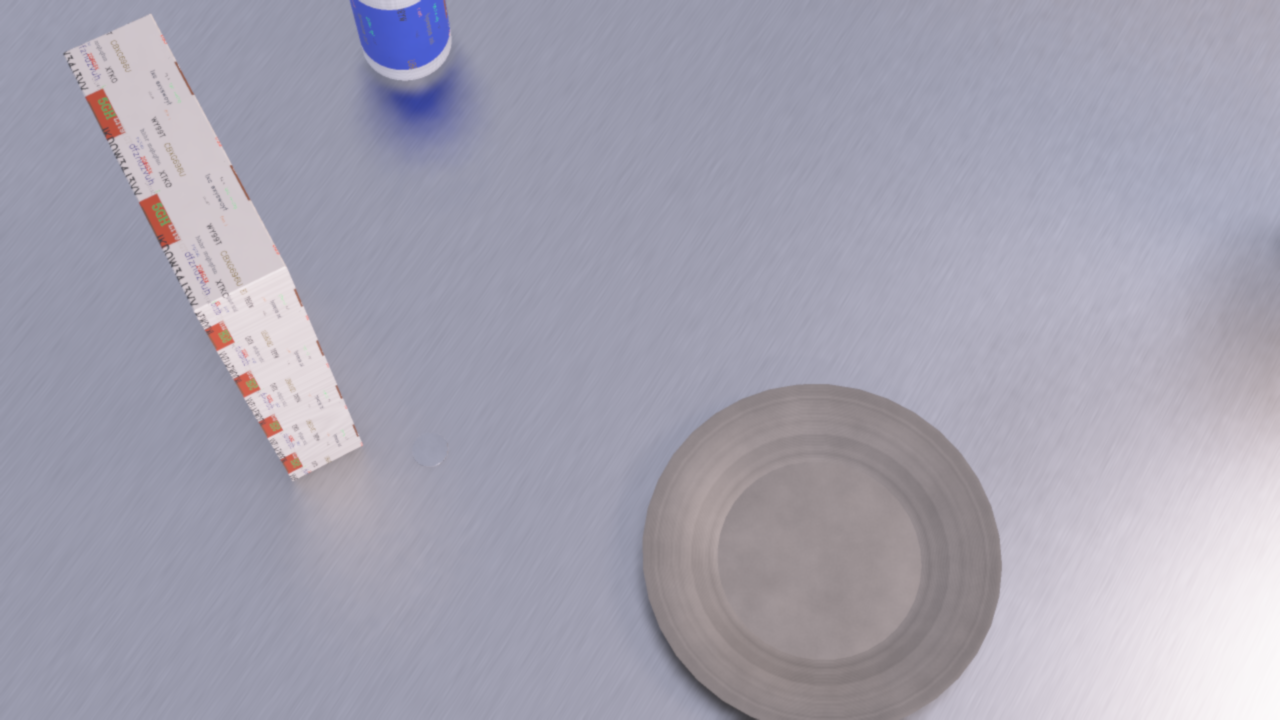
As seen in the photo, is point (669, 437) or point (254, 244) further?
point (669, 437)

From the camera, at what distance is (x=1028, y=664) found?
1.147 m

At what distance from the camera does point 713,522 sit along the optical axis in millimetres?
1174

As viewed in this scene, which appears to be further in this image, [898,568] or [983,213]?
[983,213]

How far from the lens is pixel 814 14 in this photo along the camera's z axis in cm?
133.2

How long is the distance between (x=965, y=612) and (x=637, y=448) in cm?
25.0

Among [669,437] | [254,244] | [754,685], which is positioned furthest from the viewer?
[669,437]

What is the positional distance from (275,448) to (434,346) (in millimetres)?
154

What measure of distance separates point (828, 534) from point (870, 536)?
1.13 inches

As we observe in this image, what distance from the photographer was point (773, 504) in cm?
118.1

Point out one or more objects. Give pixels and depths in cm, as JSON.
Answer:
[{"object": "plate", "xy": [822, 556], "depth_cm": 116.8}]

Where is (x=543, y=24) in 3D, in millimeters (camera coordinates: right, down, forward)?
(-75, -260, 1325)

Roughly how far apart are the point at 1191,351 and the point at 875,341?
227mm

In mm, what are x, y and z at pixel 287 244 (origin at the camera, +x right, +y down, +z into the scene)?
(-258, -85, 1254)

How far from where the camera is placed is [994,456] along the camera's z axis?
3.938 feet

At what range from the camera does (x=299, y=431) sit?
3.670 feet

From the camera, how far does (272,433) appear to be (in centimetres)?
109.9

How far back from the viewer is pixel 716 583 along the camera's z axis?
1.159 metres
